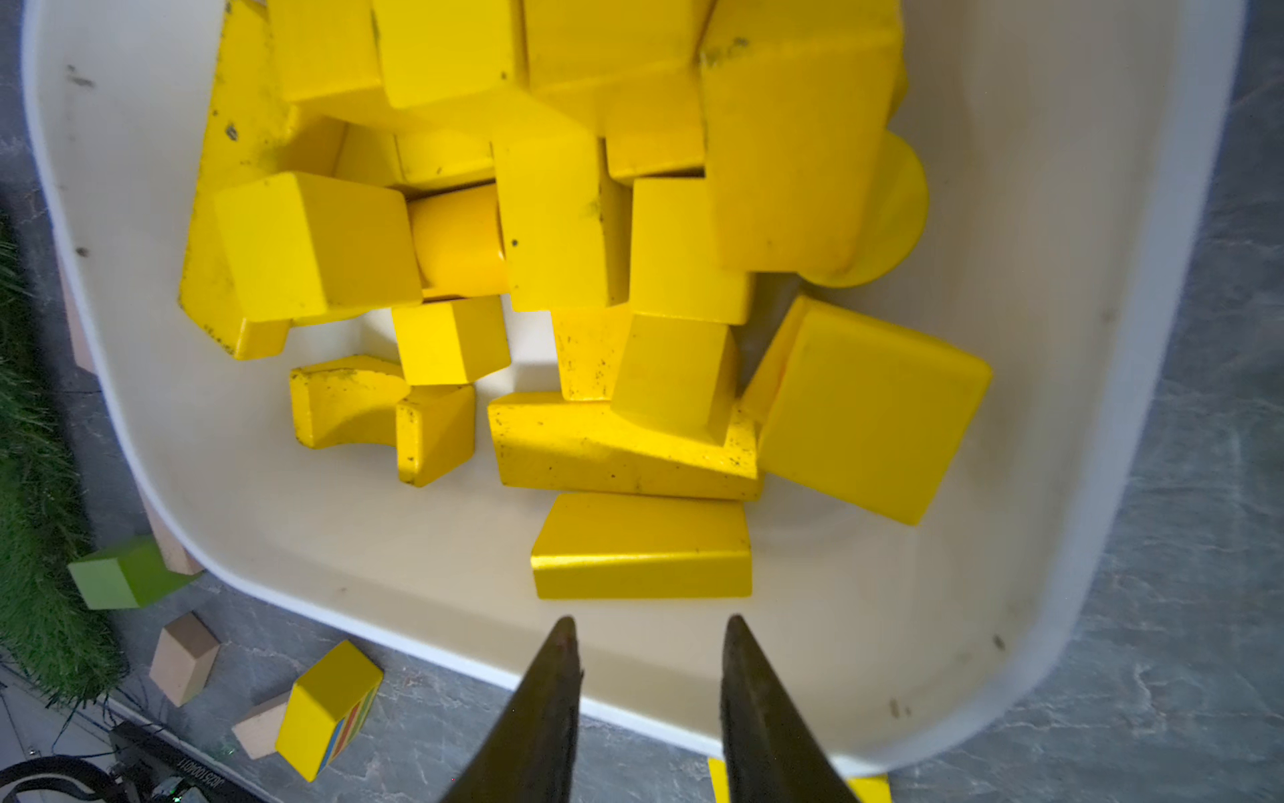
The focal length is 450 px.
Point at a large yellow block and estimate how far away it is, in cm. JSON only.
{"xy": [880, 394], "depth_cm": 7.4}
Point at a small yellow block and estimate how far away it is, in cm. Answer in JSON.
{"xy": [617, 547], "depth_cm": 12.5}
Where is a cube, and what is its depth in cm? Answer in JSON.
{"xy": [332, 695], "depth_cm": 22.0}
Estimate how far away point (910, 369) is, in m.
0.072
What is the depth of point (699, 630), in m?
0.117
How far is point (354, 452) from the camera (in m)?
0.186
